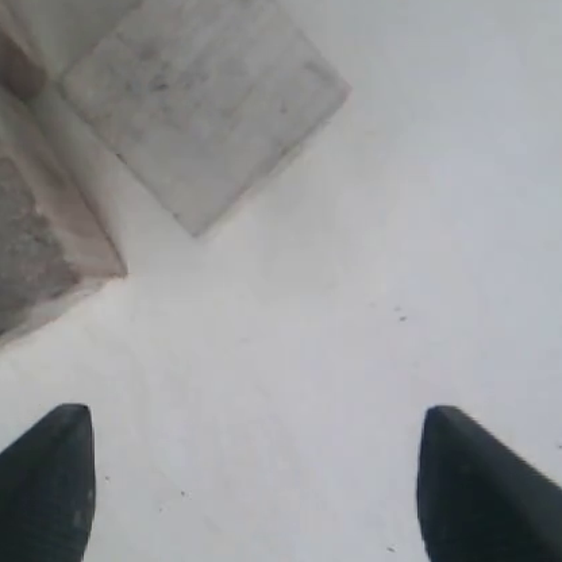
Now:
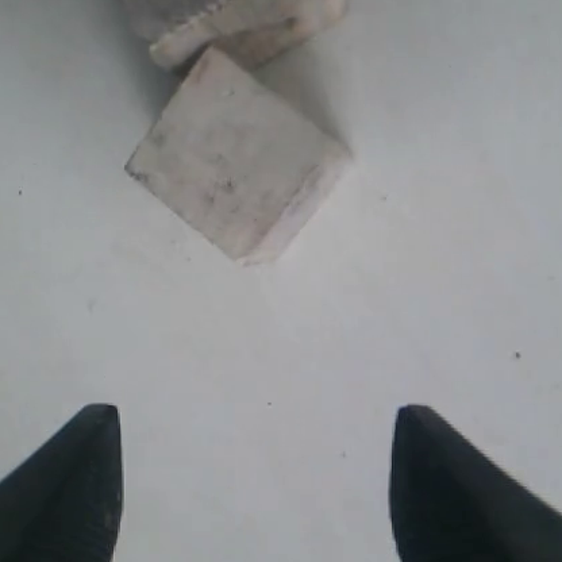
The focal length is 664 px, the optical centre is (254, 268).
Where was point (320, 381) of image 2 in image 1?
out of view
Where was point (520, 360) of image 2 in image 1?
out of view
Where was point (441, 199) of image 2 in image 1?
[256, 486]
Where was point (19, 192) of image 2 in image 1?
out of view
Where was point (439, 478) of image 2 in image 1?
on the gripper
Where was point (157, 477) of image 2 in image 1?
out of view
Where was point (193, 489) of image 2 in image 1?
out of view
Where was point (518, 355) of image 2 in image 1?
out of view
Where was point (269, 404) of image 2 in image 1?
out of view
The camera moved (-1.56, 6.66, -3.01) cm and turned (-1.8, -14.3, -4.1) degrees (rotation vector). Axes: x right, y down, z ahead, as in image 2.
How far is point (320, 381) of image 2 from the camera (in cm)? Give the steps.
Match in image 1: out of view, so can't triangulate
Estimated depth ≈ 19.5 cm
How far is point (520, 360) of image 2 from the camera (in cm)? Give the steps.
Match in image 1: out of view, so can't triangulate
Estimated depth ≈ 18.3 cm
